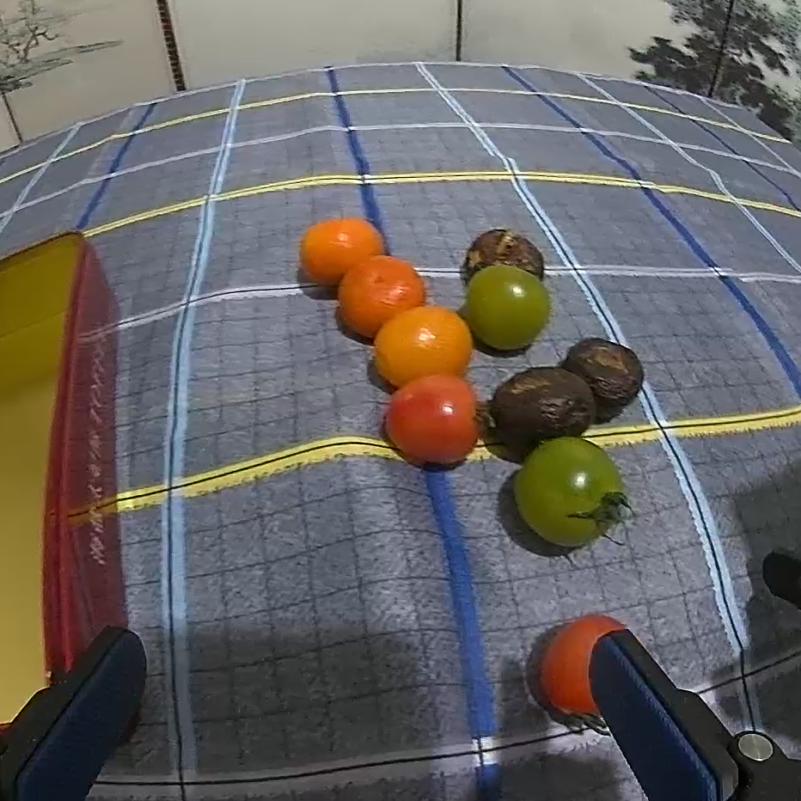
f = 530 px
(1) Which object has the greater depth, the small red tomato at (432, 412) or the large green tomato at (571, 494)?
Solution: The small red tomato, it's more distant.
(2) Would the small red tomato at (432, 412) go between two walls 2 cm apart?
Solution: no
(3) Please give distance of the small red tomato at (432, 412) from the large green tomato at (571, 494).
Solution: Approximately 54 mm.
